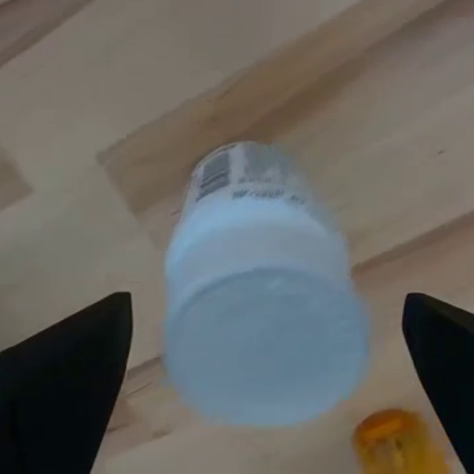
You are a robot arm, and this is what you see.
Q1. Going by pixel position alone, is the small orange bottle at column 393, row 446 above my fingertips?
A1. No

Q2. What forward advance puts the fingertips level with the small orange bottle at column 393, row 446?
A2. ~63 mm

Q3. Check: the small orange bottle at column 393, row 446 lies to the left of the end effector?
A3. No

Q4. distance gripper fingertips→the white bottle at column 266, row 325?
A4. ~24 mm

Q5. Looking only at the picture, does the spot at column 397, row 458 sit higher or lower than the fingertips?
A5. Lower

